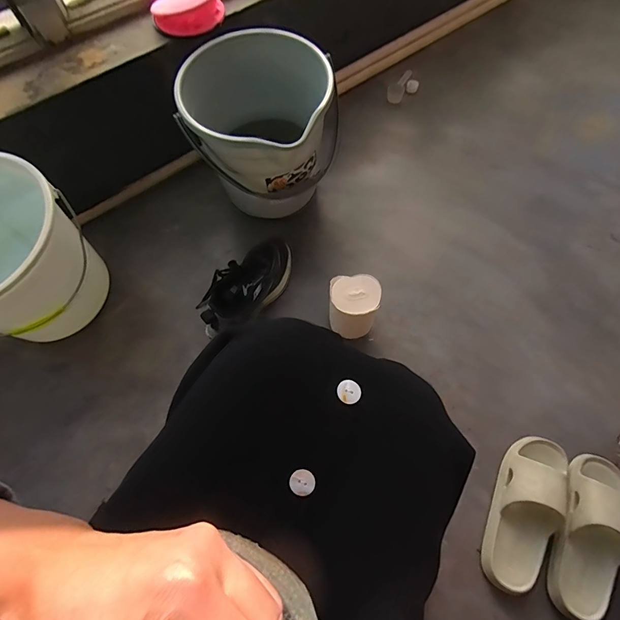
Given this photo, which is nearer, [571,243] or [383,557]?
[383,557]

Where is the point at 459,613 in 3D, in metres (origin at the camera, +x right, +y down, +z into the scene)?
(0.254, 0.516, 0.643)

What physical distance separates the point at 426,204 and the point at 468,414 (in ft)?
1.656

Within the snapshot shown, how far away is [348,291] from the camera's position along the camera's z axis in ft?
2.249

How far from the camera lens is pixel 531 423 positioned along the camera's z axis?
28.13 inches

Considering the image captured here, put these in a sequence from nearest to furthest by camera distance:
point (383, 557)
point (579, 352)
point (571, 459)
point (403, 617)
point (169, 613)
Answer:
point (169, 613) → point (403, 617) → point (383, 557) → point (571, 459) → point (579, 352)

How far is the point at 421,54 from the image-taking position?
110.3cm

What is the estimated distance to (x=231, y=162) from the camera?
0.738m

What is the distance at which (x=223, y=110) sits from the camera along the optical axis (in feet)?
2.713

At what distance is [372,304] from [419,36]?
899mm

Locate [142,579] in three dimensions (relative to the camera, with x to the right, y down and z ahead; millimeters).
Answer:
(-66, 107, 149)

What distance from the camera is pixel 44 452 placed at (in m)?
0.714

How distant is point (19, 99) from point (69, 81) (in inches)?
3.74

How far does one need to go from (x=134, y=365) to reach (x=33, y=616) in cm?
66.8

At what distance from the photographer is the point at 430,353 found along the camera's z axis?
779mm

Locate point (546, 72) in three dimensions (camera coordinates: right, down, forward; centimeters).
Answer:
(65.6, -65.9, 105.1)

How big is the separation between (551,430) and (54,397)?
965 mm

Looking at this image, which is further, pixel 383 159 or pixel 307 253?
pixel 383 159

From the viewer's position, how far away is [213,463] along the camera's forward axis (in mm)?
369

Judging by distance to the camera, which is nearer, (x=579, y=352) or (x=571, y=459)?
(x=571, y=459)

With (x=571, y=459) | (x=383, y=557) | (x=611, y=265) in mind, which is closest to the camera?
(x=383, y=557)

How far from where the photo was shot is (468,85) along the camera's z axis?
1079 millimetres

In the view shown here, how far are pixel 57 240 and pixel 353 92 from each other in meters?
0.853
